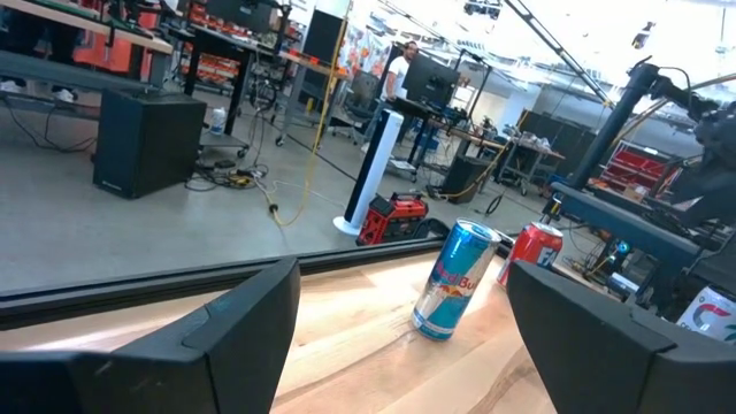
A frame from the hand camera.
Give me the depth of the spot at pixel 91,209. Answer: 1.80 m
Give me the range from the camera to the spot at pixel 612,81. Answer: 4.21 m
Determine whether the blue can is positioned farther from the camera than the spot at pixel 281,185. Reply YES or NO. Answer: NO
